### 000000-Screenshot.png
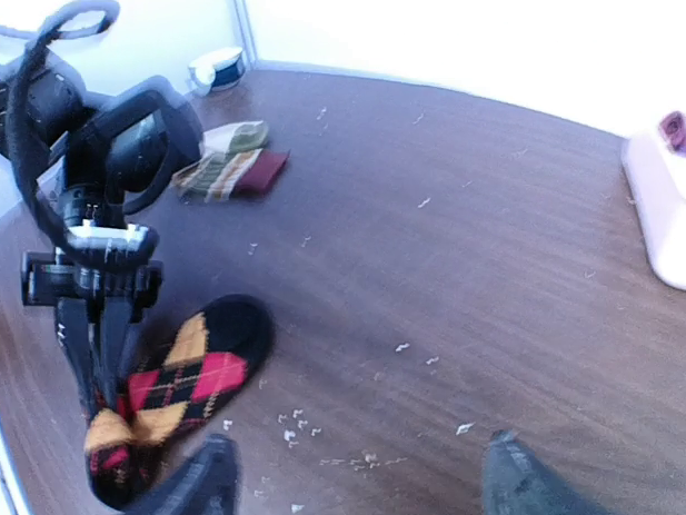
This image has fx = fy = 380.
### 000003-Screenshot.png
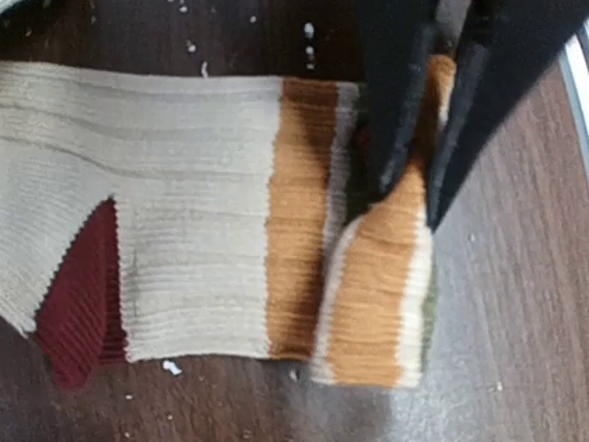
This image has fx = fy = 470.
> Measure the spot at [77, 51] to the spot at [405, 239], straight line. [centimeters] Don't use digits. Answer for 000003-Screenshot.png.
Eleven centimetres.
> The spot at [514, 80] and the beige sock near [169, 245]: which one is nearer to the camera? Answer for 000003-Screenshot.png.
The spot at [514, 80].
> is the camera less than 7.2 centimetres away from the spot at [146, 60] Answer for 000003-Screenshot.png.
Nope.
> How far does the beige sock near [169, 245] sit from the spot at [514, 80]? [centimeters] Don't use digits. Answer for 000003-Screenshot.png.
Nine centimetres.
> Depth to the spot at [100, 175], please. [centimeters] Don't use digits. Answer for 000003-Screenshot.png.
Twelve centimetres.
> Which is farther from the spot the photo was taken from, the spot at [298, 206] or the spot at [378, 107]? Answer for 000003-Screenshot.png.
The spot at [298, 206].
